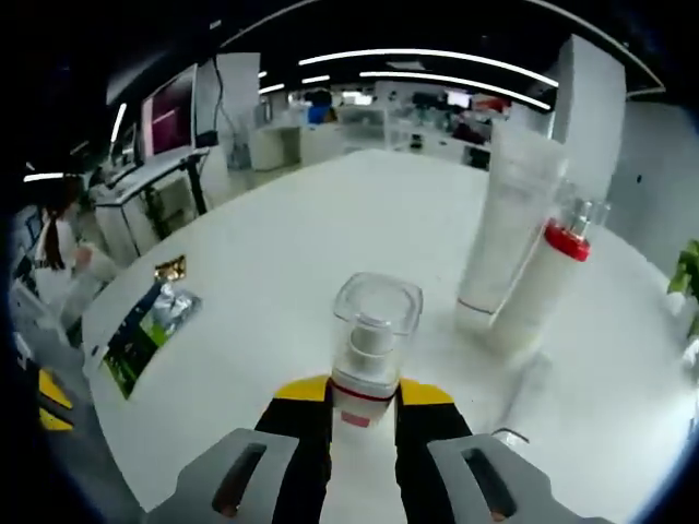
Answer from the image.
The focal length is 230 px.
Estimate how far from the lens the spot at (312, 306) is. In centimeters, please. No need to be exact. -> 23
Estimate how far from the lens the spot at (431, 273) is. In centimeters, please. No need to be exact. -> 28
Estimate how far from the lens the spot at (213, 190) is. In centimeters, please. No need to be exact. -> 156
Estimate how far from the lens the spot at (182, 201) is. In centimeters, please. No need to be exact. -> 151
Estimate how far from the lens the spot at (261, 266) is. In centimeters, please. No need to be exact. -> 27
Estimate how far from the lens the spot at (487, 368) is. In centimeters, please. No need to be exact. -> 18
